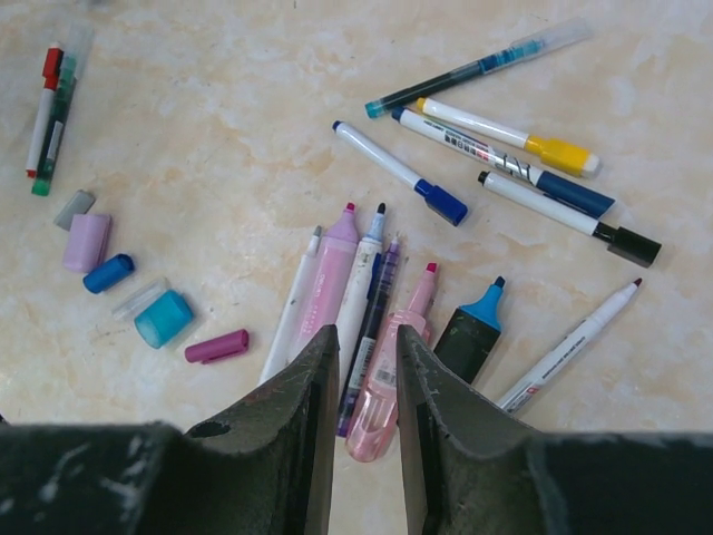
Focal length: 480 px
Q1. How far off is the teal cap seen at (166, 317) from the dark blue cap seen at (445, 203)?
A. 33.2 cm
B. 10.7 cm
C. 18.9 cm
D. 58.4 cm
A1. C

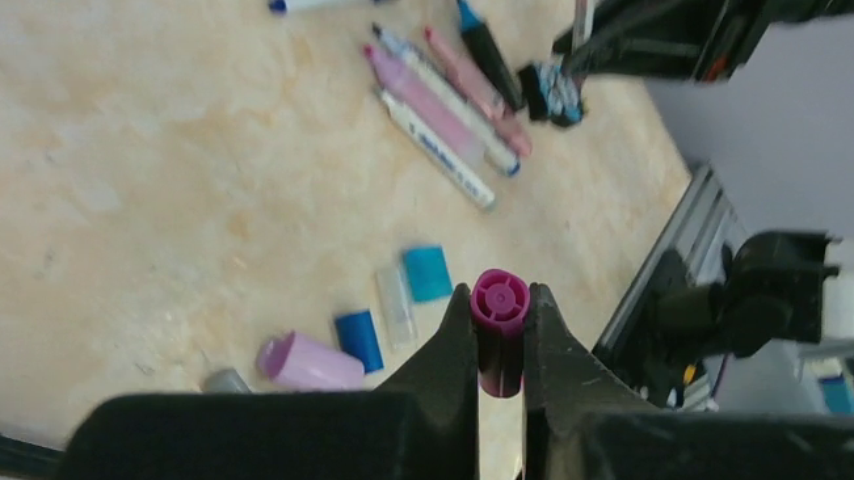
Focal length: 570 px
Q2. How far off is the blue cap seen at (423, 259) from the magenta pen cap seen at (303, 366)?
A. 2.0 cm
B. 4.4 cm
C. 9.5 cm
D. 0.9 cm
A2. C

